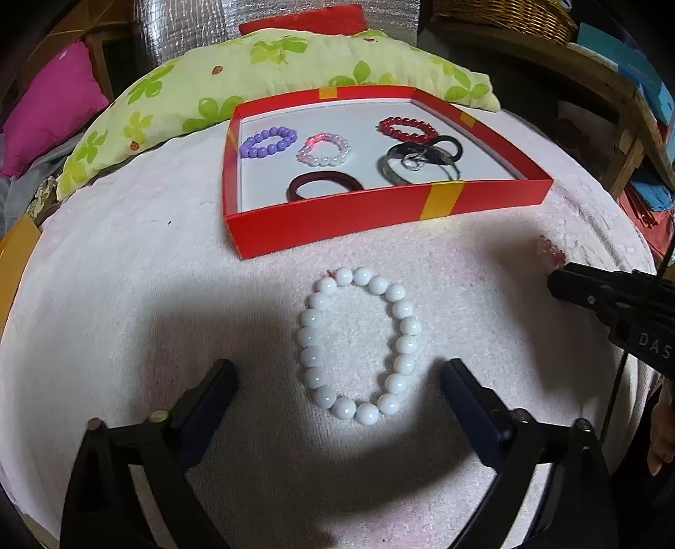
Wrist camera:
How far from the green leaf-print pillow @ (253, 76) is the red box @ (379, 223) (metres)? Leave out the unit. 0.332
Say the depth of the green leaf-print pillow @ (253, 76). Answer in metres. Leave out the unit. 0.269
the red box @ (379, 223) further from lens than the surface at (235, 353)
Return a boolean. True
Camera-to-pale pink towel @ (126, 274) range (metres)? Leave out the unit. 0.141
